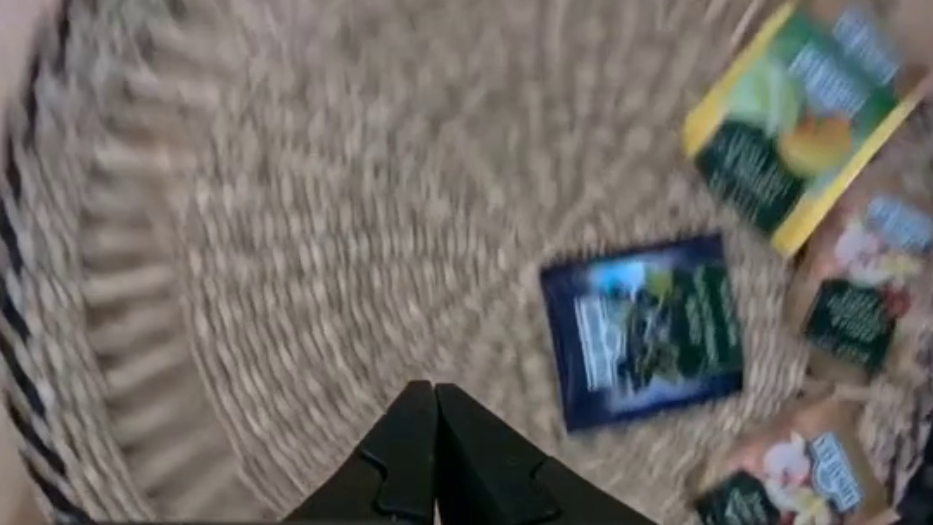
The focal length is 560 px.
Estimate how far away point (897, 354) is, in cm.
23.6
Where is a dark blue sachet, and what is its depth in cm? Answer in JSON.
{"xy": [647, 328], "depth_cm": 21.4}
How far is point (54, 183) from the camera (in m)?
0.190
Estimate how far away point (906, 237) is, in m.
0.233
